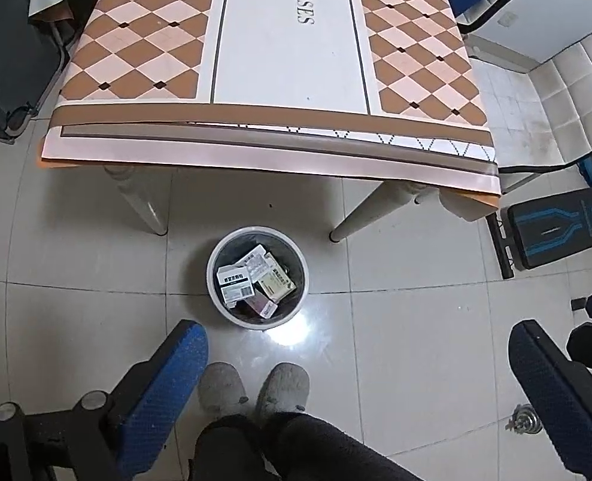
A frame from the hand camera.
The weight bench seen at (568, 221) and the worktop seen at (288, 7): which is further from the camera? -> Looks like the weight bench.
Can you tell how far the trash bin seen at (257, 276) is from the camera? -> 95.4 cm, roughly.
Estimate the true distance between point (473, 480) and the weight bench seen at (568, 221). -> 122.8 cm or so.
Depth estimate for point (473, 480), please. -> About 112.8 cm.
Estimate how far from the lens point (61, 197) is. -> 105.2 cm.
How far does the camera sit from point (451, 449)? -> 114.6 cm, roughly.
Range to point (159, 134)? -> Looks like 44.6 cm.
